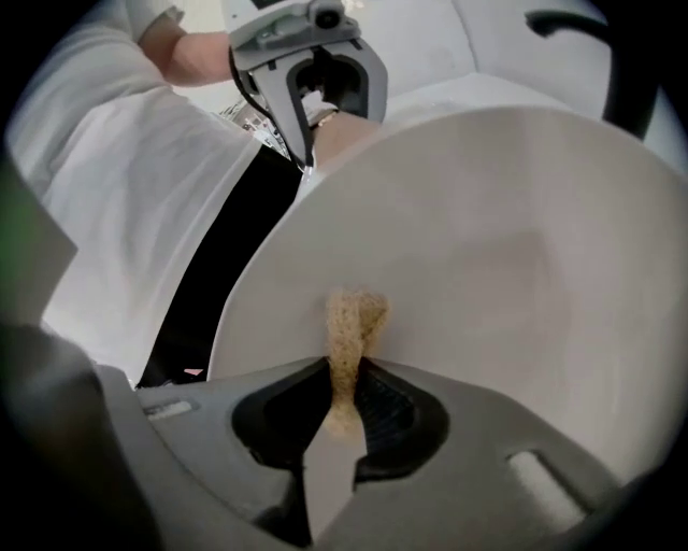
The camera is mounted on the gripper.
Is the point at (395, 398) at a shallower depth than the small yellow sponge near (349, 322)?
yes
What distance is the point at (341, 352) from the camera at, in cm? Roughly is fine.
10cm
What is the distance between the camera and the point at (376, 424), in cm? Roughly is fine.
7cm
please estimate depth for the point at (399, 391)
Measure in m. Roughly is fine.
0.06m
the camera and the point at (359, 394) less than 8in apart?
yes
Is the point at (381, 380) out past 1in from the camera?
yes
